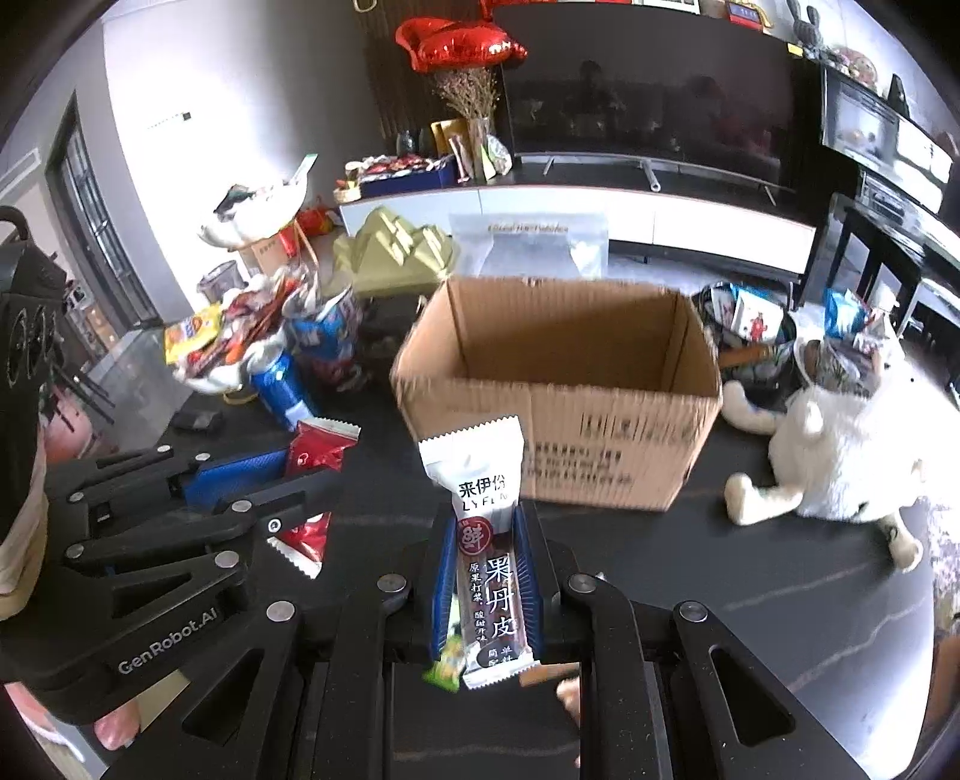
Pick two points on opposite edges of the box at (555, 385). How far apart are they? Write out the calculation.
Physical size ≈ 20.4 cm
Edge pixels: (546, 499), (565, 281)
Apparent size = sqrt((565 - 546)^2 + (499 - 281)^2) = 219 px
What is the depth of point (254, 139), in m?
1.60
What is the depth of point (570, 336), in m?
0.36
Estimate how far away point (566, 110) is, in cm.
107.0
